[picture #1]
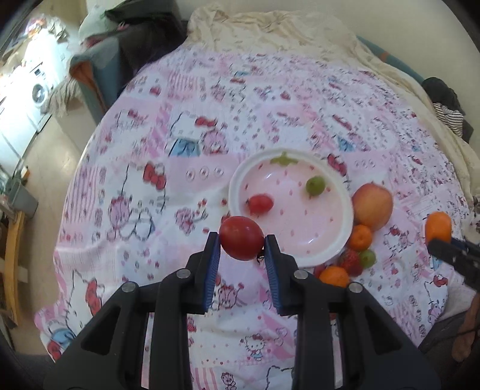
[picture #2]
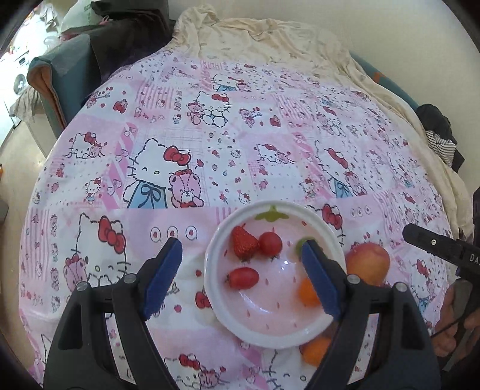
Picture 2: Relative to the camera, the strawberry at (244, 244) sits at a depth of 213 mm.
